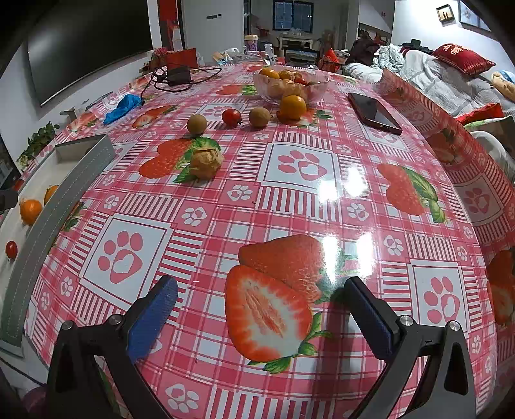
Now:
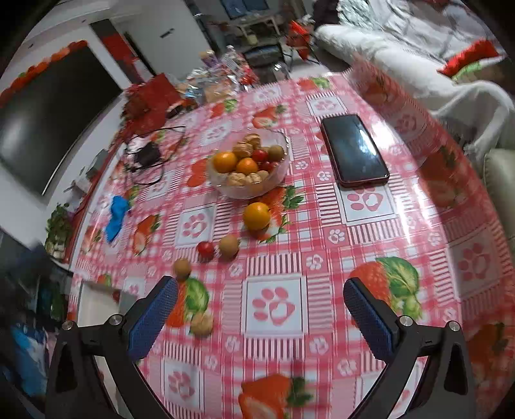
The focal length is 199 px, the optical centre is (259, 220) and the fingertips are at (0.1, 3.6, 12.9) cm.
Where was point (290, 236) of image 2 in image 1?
[321, 130]
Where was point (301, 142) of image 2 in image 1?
[331, 97]
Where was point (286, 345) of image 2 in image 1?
[319, 201]
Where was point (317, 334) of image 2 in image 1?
[354, 200]
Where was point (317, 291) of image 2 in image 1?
[349, 165]
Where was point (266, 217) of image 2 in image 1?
[303, 108]
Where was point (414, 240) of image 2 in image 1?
[426, 169]
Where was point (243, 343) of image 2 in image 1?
[257, 191]
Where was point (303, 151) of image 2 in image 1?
[332, 100]
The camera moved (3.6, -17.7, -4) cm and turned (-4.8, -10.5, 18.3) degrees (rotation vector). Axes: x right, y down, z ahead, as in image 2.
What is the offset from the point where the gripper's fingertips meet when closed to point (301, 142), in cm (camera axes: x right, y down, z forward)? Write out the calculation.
Same point in image 1: (331, 97)
Lens distortion: too large to triangulate
Depth ≈ 31.5 cm
Right of the camera ≈ 7.2 cm
Down from the camera ≈ -13.1 cm
From the fingertips = (right, down, depth) - fingertips = (7.2, -13.1, 31.5) - (0.1, 3.6, 12.9) = (7.1, -16.7, 18.6) cm
Between the fingers? no
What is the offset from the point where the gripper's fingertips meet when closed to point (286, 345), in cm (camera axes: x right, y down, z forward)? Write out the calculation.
Same point in image 1: (319, 201)
Lens distortion: too large to triangulate
Depth ≈ 17.9 cm
Right of the camera ≈ 2.9 cm
Down from the camera ≈ 13.2 cm
From the fingertips = (right, down, depth) - fingertips = (2.9, 13.2, 17.9) - (0.1, 3.6, 12.9) = (2.8, 9.6, 5.0) cm
Between the fingers? no
